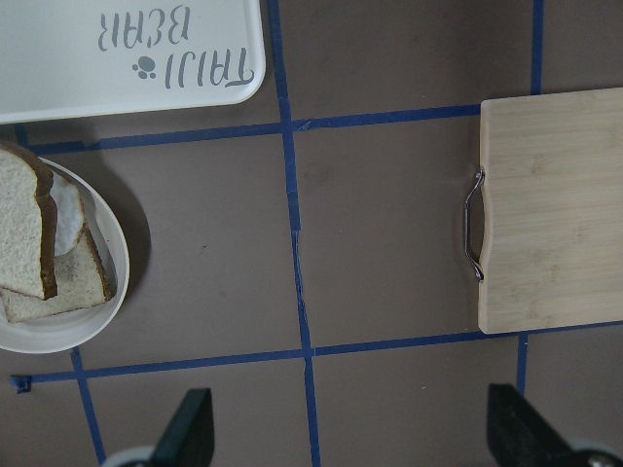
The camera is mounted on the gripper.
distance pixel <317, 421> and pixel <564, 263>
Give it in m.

Around 0.314 metres, point to point.

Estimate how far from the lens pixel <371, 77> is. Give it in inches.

The camera is 16.4 inches from pixel <371, 77>.

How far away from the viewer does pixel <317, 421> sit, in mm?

Somewhere near 513 millimetres.

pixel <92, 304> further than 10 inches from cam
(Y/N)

Y

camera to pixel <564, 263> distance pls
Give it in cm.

Depth: 45.6 centimetres.

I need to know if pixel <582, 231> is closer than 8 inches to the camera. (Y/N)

N

